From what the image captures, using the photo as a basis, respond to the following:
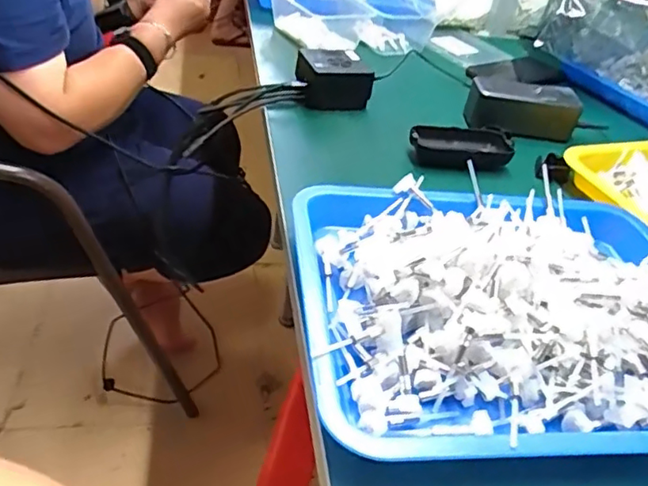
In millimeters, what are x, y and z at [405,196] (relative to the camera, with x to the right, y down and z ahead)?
(71, -40, 507)

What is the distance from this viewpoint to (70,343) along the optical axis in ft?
4.645

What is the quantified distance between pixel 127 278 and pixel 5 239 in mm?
326

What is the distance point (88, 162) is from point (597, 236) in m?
0.714

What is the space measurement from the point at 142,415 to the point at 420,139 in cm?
87.3

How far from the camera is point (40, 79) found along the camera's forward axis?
71.3cm

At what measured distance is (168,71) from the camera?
2752 mm

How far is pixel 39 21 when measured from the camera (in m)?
0.708

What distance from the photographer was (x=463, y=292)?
1.290 ft

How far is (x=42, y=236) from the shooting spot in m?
0.859

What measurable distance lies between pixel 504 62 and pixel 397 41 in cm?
18.1

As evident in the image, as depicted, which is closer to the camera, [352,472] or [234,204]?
[352,472]

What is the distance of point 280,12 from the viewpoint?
94.0 centimetres

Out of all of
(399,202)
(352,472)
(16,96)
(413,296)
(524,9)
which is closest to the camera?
(352,472)

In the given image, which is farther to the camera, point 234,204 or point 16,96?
point 234,204

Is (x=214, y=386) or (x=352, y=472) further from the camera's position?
(x=214, y=386)

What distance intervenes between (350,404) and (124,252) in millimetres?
643

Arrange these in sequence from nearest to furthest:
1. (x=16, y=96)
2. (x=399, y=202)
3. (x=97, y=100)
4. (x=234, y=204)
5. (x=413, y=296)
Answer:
(x=413, y=296) < (x=399, y=202) < (x=16, y=96) < (x=97, y=100) < (x=234, y=204)

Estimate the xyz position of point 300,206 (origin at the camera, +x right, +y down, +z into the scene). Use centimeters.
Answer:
(-1.9, -2.9, 47.2)

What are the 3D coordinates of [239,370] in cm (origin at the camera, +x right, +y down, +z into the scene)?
(-18.8, 28.5, 129.5)

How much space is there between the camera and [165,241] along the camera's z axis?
899mm

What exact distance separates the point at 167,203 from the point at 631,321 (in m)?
0.614

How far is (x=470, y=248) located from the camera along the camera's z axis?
41.1 centimetres
